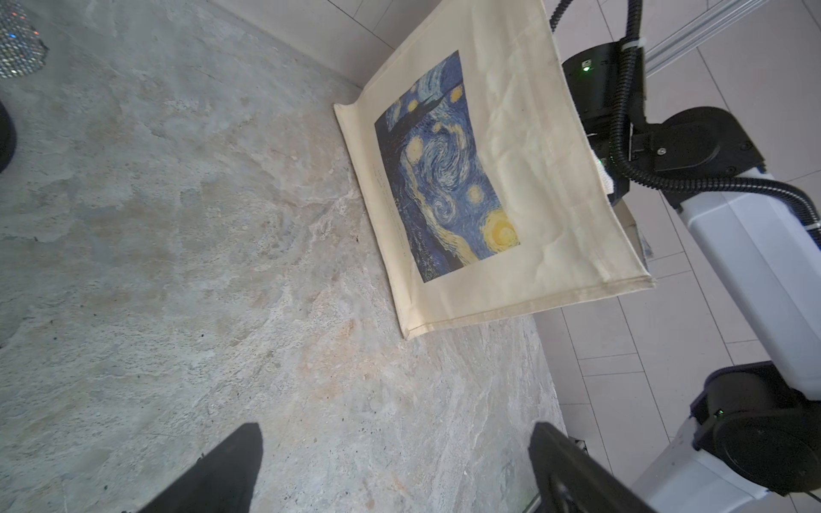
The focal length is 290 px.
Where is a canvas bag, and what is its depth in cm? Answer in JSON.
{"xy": [533, 222], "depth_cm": 26.7}
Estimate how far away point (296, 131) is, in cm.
38.5
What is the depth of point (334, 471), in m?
0.290
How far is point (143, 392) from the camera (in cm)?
21.6
